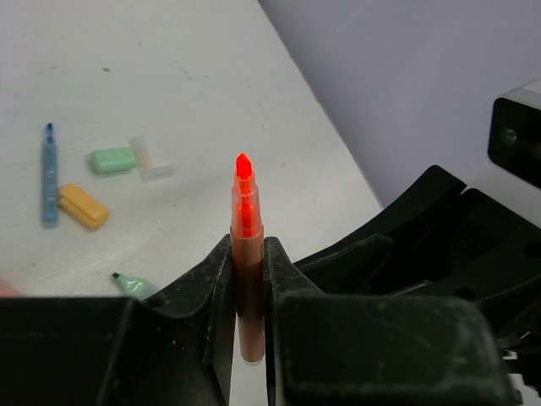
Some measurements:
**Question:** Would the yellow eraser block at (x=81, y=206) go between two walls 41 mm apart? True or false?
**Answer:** True.

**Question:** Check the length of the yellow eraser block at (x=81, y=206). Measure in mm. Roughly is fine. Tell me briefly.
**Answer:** Around 46 mm, longest side.

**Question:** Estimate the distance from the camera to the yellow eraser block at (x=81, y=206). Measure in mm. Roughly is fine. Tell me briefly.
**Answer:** 297 mm, roughly.

